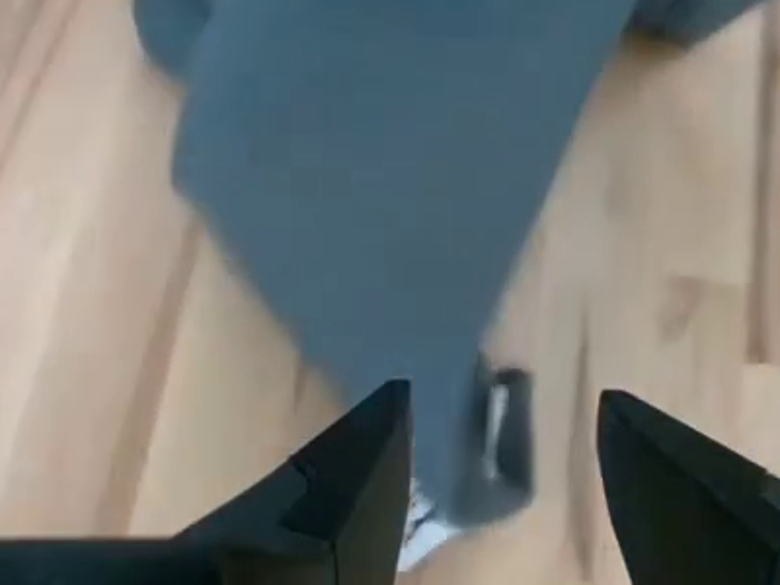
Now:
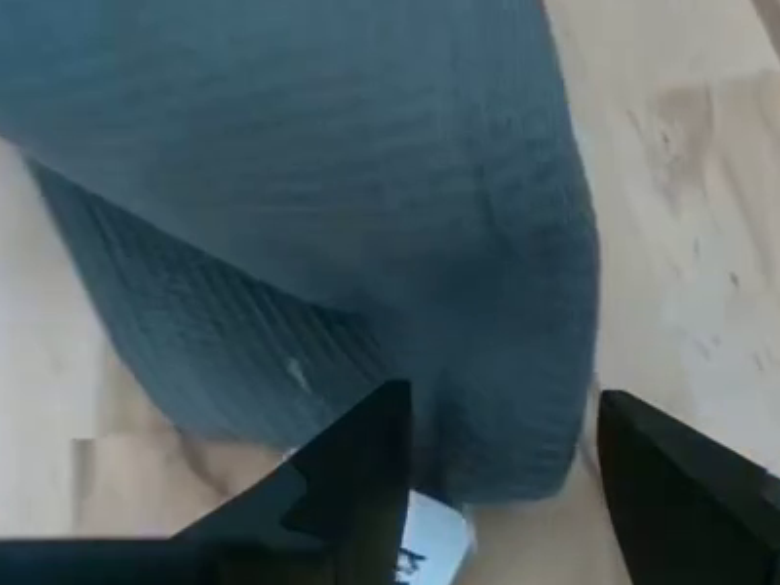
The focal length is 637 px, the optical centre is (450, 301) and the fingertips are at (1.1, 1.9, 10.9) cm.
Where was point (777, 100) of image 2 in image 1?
[736, 306]
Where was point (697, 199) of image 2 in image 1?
[671, 351]
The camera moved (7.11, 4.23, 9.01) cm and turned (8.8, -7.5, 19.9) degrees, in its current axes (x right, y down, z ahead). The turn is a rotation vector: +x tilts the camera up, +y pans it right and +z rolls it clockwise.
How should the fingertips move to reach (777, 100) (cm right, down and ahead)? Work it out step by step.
In image 1: (736, 306)
Lens distortion: small
Without the rotation = (736, 306) rotated by (-8.8, 7.5, -19.9) degrees = (842, 286)
Shift in y = 286 - 100 = 186 px
Pixels from centre = 286 - 301 = -15 px
Depth = (focal length * move down - pixels from centre * move ahead) / shift = (637 * 4.23 - (-15) * 9.01) / 186 = (2694.51 - (-135.15)) / 186 = 2829.66 / 186 = 15.2 cm
Right of the camera = (x - centre x) * depth / focal length = (777 - 450) * 15.2 / 637 = 7.8 cm
Down from the camera = (y - centre y) * depth / focal length = (100 - 301) * 15.2 / 637 = -4.8 cm
From the fingertips = (right, down, depth) - fingertips = (7.8, -4.8, 15.2) - (1.1, 1.9, 10.9) = (6.7, -6.7, 4.3) cm
Between the fingers? no
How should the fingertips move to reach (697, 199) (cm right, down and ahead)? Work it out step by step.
In image 1: (671, 351)
Lens distortion: small
Without the rotation = (671, 351) rotated by (-8.8, 7.5, -19.9) degrees = (794, 355)
Shift in y = 355 - 199 = 156 px
Pixels from centre = 355 - 301 = 54 px
Depth = (focal length * move down - pixels from centre * move ahead) / shift = (637 * 4.23 - 54 * 9.01) / 156 = (2694.51 - 486.54) / 156 = 2207.97 / 156 = 14.2 cm
Right of the camera = (x - centre x) * depth / focal length = (697 - 450) * 14.2 / 637 = 5.5 cm
Down from the camera = (y - centre y) * depth / focal length = (199 - 301) * 14.2 / 637 = -2.3 cm
From the fingertips = (right, down, depth) - fingertips = (5.5, -2.3, 14.2) - (1.1, 1.9, 10.9) = (4.4, -4.2, 3.3) cm
Between the fingers? no
